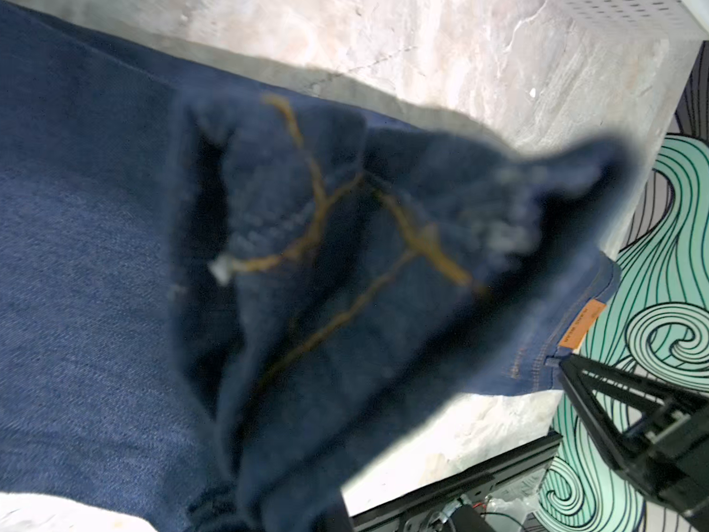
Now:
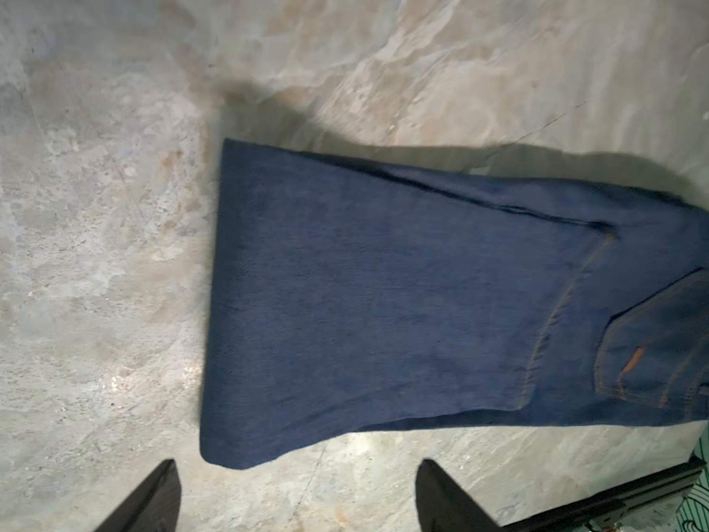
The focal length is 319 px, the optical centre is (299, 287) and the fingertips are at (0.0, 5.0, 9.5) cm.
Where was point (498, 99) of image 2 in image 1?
[318, 19]
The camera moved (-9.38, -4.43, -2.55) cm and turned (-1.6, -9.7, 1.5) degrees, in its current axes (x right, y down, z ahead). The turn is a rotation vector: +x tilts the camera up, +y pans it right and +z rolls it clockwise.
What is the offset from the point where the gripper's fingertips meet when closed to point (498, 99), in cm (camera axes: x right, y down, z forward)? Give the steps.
In image 1: (318, 19)
Lens distortion: small
Corrected for the turn = (318, 19) rotated by (1.6, 9.7, -1.5) degrees = (367, -4)
Parallax in x = 367 - 498 = -131 px
Pixels from centre = 367 - 299 = 68 px
Depth = (focal length * move right - pixels from centre * move ahead) / parallax = (319 * (-9.38) - 68 * (-2.55)) / (-131) = (-2992.22 - (-173.4)) / (-131) = -2818.82 / (-131) = 21.5 cm
Right of the camera ≈ 13.5 cm
Down from the camera ≈ -11.9 cm
From the fingertips = (right, down, depth) - fingertips = (13.5, -11.9, 21.5) - (0.0, 5.0, 9.5) = (13.5, -16.9, 12.0) cm
Would the fingertips close on that exact spot? no
